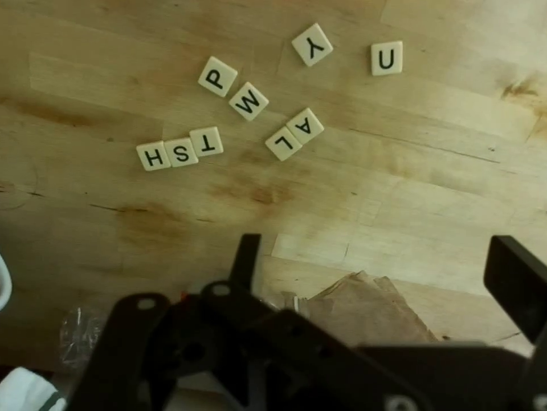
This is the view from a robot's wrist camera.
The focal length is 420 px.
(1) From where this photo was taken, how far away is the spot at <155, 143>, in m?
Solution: Maybe 0.284 m.
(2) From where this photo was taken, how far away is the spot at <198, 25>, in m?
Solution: Maybe 0.249 m.
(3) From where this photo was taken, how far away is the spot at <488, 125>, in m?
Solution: Maybe 0.281 m.
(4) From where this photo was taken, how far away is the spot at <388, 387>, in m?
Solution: Maybe 0.071 m.
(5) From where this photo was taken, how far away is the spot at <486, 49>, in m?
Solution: Maybe 0.255 m.
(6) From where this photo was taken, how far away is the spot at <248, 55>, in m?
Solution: Maybe 0.257 m.
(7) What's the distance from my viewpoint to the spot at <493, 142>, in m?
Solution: Maybe 0.288 m.
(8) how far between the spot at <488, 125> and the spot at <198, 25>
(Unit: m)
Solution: My estimate is 0.200 m.
